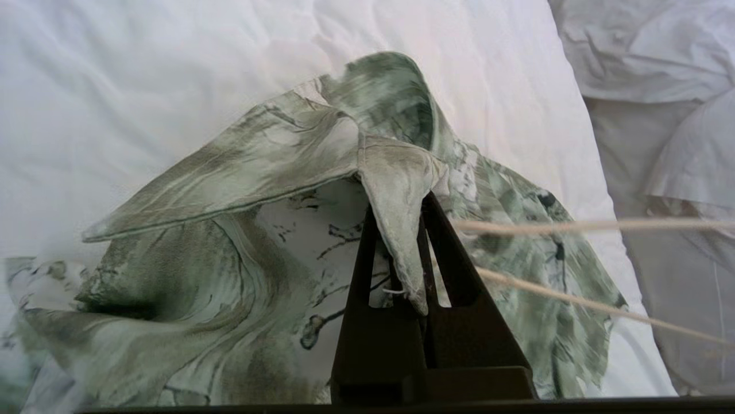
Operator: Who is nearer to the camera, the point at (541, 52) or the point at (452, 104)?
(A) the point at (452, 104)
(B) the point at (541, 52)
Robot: (A) the point at (452, 104)
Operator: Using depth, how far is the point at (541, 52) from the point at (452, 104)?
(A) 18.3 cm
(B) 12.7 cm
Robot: (A) 18.3 cm
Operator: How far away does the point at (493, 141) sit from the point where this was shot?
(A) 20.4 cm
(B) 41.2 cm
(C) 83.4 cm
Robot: (B) 41.2 cm
